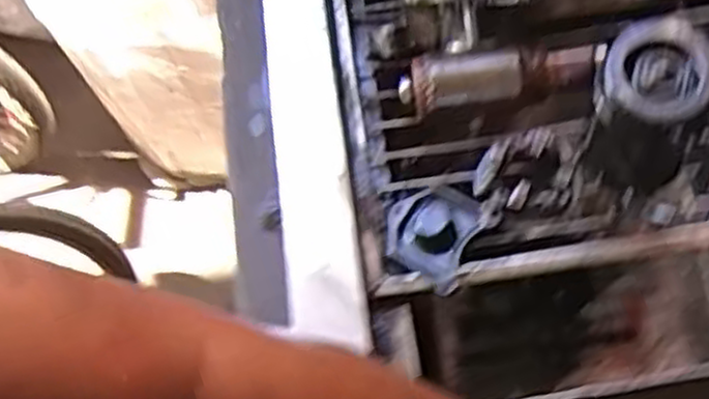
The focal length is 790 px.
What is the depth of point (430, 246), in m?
0.55
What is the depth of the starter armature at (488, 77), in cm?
56.6
